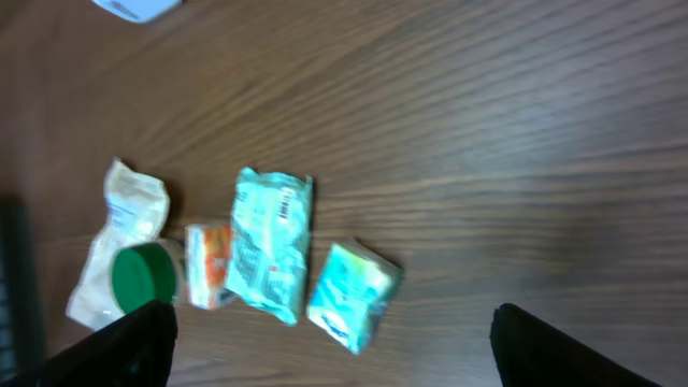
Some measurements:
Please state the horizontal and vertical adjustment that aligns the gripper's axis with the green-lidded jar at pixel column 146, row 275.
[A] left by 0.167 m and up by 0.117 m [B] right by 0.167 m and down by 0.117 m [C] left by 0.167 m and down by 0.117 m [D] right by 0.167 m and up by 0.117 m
[C]
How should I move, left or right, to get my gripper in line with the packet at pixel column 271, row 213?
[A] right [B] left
[B]
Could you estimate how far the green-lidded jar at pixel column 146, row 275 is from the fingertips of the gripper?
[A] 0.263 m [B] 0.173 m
[A]
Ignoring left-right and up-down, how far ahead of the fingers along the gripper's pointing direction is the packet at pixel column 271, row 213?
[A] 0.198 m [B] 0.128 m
[A]
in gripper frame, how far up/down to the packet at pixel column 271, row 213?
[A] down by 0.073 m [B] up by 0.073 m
[A]
